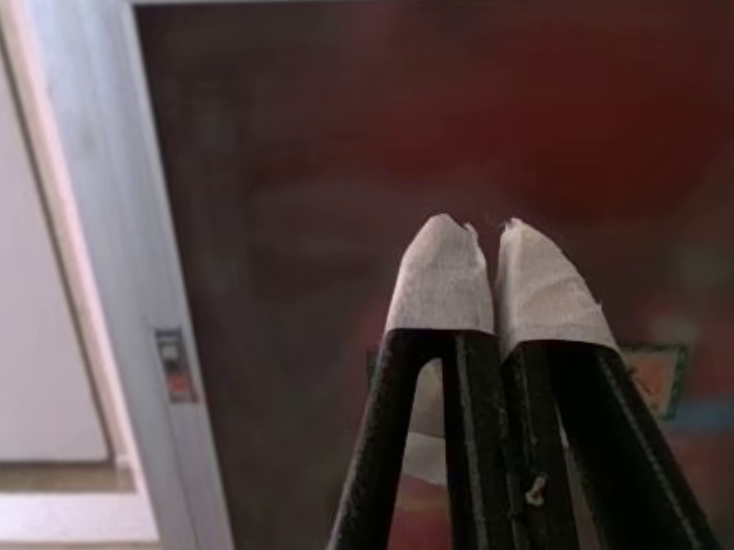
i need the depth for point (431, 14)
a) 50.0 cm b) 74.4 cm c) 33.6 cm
b)
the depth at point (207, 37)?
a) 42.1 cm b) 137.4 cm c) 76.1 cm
c)
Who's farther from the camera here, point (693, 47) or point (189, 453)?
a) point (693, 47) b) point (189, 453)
b)
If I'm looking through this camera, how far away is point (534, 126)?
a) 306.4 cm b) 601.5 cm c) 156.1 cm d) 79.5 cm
d)
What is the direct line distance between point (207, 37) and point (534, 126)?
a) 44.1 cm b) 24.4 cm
b)
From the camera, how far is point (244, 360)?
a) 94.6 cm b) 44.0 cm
a)
